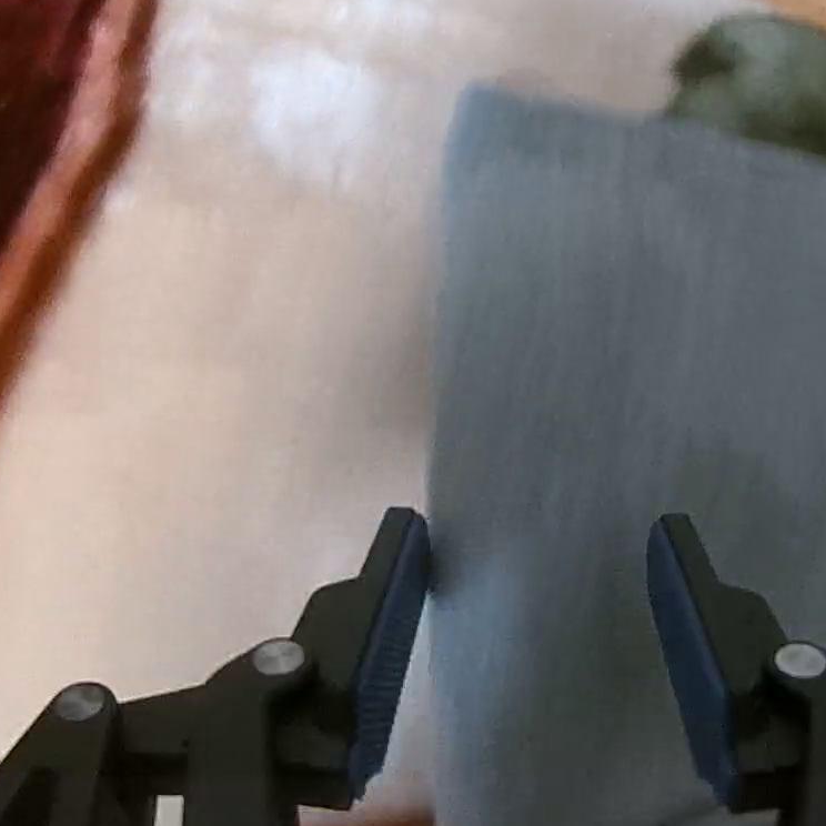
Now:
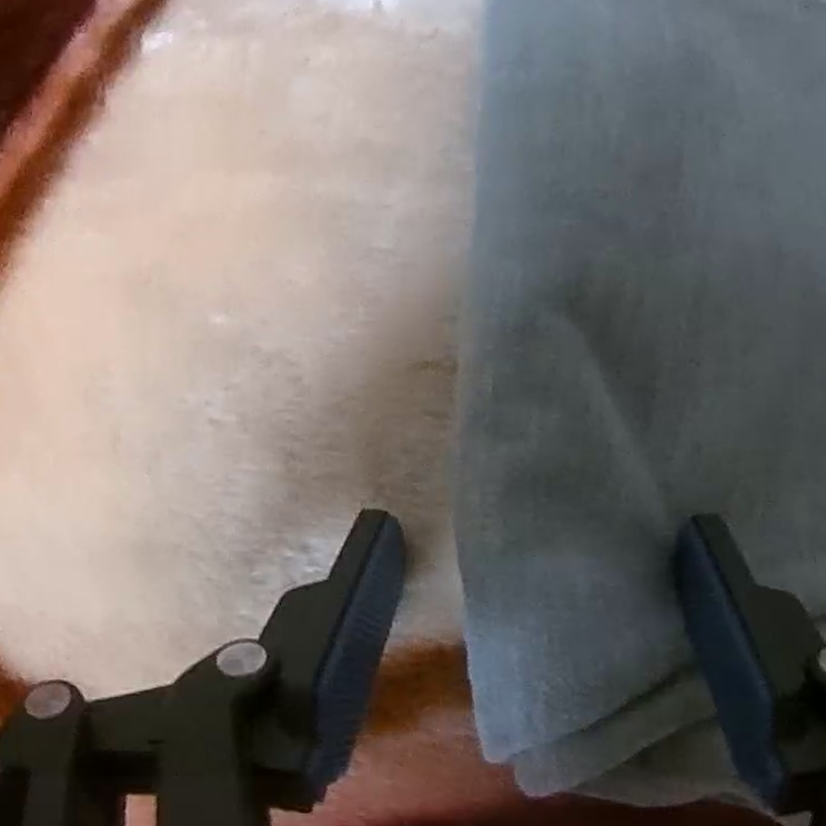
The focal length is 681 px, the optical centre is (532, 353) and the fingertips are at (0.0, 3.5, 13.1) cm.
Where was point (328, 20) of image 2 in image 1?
[287, 191]
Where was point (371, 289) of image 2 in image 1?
[337, 498]
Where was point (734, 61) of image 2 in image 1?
[683, 243]
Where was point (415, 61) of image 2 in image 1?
[374, 248]
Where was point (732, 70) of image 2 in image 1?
[681, 253]
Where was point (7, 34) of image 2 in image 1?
out of view
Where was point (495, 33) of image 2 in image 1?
[451, 235]
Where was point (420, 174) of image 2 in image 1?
[380, 379]
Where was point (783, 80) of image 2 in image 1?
[730, 256]
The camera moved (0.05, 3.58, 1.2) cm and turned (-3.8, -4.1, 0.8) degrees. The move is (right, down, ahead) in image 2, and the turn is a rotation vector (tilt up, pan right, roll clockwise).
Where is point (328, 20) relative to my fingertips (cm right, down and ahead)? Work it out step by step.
Same point in image 1: (287, 191)
Lens distortion: too large to triangulate
Depth by eye: about 16.7 cm
Right of the camera: about -5.7 cm
Down from the camera: about -9.3 cm
Offset = (right, down, depth) - fingertips = (-5.7, -9.3, 16.7) - (0.0, 3.5, 13.1) = (-5.7, -12.8, 3.6) cm
Would the fingertips close on that exact spot? no
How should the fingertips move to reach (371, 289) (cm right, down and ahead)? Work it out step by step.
Same point in image 1: (337, 498)
Lens distortion: small
Without the rotation = (337, 498) rotated by (3.8, 4.1, -0.8) degrees = (392, 452)
Parallax in y = 452 - 289 = 163 px
Pixels from centre = 452 - 353 = 99 px
Depth = (focal length * move down - pixels from centre * move ahead) / parallax = (681 * 3.58 - 99 * 1.2) / 163 = (2437.98 - 118.8) / 163 = 2319.18 / 163 = 14.2 cm
Right of the camera = (x - centre x) * depth / focal length = (371 - 532) * 14.2 / 681 = -3.4 cm
Down from the camera = (y - centre y) * depth / focal length = (289 - 353) * 14.2 / 681 = -1.3 cm
Offset = (right, down, depth) - fingertips = (-3.4, -1.3, 14.2) - (0.0, 3.5, 13.1) = (-3.4, -4.8, 1.1) cm
Would the fingertips close on that exact spot? no
